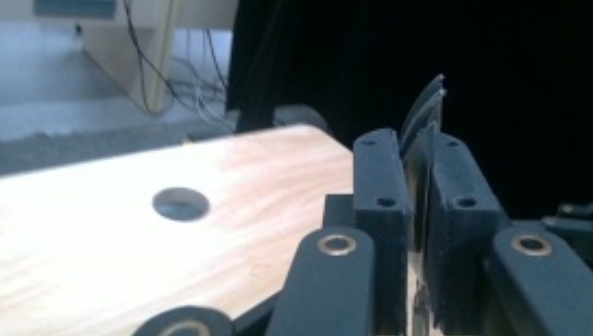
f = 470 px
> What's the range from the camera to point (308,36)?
approximately 60.3in
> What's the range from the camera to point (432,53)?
approximately 50.7in
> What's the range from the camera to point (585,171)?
approximately 40.6in
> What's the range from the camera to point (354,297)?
approximately 2.4in
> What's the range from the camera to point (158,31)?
approximately 62.2in
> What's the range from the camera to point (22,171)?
approximately 51.5in
